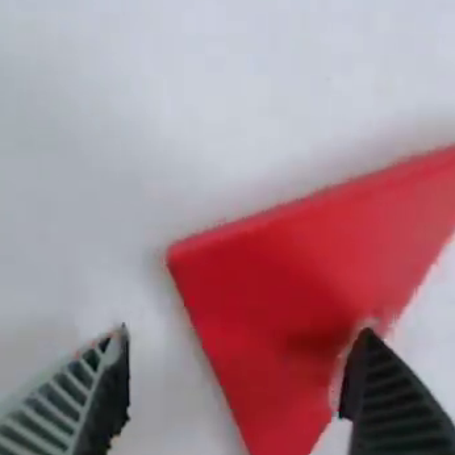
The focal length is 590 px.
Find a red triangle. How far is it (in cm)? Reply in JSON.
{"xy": [278, 286], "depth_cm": 12.3}
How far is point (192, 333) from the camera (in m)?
0.14
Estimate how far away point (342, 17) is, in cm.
11.6
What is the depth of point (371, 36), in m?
0.12
